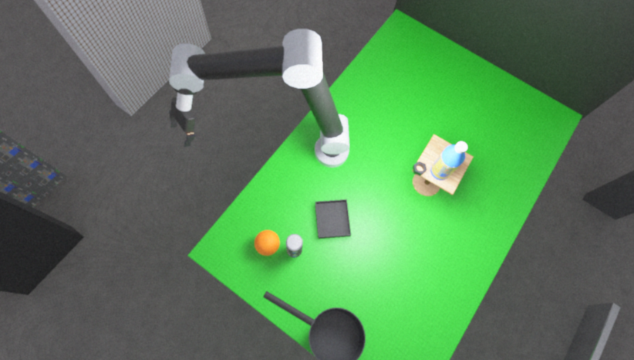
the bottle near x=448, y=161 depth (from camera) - 1.19 metres
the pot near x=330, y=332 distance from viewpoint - 1.30 metres
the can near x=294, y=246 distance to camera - 1.26 metres
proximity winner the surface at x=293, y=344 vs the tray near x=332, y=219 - The tray near x=332, y=219
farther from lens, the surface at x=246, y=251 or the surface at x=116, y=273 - The surface at x=116, y=273
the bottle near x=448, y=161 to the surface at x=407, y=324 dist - 0.54 metres
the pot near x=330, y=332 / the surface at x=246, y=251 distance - 0.38 metres
